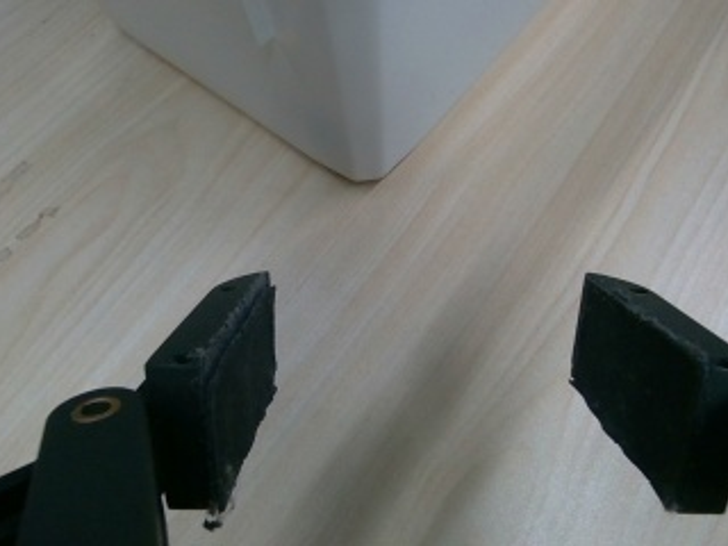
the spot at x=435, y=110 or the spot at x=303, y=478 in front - the spot at x=303, y=478
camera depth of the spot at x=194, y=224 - 19 cm
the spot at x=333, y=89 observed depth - 14 cm
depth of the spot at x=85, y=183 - 20 cm
